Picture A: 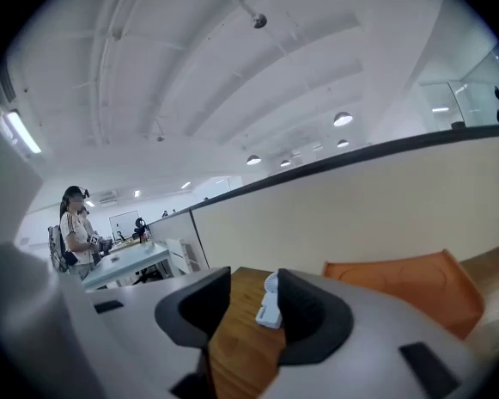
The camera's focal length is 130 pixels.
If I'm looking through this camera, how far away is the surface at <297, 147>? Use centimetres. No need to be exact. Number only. 500
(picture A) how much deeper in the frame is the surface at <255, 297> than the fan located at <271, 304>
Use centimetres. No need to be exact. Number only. 6
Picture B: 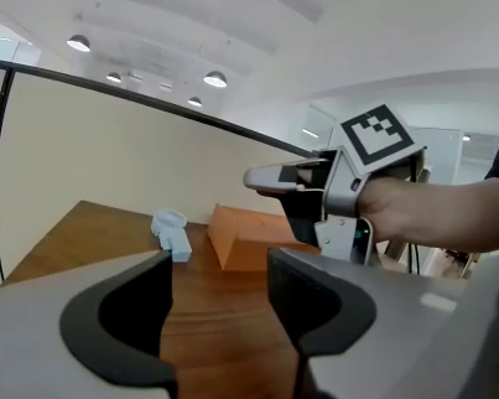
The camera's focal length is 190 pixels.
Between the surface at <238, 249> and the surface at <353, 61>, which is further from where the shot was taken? surface at <353, 61>
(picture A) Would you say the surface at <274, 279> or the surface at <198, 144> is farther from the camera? surface at <198, 144>
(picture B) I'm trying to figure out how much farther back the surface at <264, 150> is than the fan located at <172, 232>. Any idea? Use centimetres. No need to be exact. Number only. 16
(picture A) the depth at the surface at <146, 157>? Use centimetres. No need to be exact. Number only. 300
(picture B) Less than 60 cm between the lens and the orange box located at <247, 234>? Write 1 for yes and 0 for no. 1
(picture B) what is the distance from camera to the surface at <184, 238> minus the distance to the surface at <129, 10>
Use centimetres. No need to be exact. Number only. -182
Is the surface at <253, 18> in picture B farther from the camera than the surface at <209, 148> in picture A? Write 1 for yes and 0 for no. 0
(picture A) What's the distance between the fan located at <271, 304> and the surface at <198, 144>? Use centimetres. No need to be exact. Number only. 472
